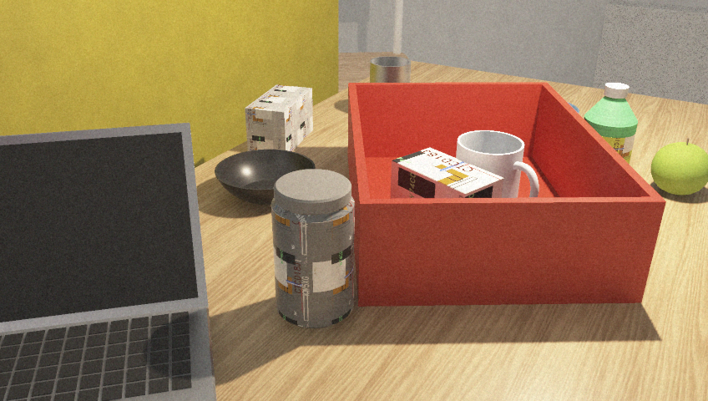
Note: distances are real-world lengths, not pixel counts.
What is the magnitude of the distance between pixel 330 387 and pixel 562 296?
272 mm

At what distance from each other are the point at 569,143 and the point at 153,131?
0.535m

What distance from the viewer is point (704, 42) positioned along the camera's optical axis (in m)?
2.730

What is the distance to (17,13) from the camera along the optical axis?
2.959 ft

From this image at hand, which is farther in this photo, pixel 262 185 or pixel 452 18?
pixel 452 18

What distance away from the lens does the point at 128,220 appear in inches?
26.04

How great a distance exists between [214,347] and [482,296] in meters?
0.277

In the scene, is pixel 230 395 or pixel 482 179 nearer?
pixel 230 395

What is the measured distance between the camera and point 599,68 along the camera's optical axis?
9.742ft

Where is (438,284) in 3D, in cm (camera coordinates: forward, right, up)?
(69.3, 8.7, -8.6)

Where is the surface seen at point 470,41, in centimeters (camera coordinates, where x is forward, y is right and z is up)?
(325.4, 56.3, 76.9)

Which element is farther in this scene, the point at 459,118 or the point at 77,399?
the point at 459,118

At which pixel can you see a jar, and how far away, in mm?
(313, 247), 619 mm

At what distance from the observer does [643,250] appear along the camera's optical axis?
2.241 feet

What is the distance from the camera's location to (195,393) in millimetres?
568

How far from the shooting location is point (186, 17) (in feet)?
3.881

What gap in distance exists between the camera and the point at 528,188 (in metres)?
0.955

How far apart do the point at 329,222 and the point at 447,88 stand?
464mm
